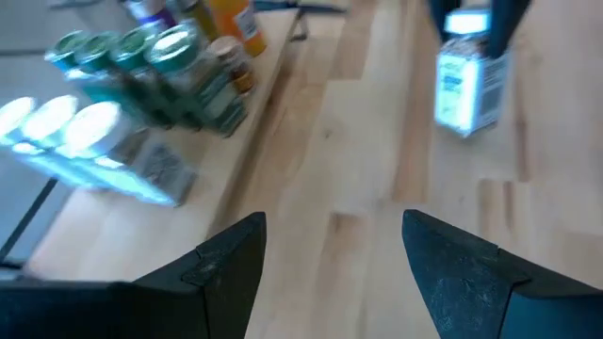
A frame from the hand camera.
Operator: Which way, left or right, should a helper shove the jar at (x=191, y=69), as seen by the camera, so the gap between it and the gripper shrinks?
Robot: right
Operator: A scanner reads this picture one horizontal line at a time, beginning with the top line. Which of the orange-filled bottle at (x=229, y=24) or the white lid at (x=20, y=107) does it reach first?
Robot: the orange-filled bottle
Operator: Sweeping your eyes across the image from left to right, which do you reach first, the orange-filled bottle at (x=229, y=24) or the white lid?
Robot: the white lid
Operator: Imagine looking back at the camera from the far side of the scene. Would the white lid be on your right or left compared to the orange-filled bottle at (x=229, y=24)?
Robot: right
Operator: With pixel rows counted downward from the top edge, which has the larger row number, the white lid or the orange-filled bottle at (x=229, y=24)?
Robot: the white lid
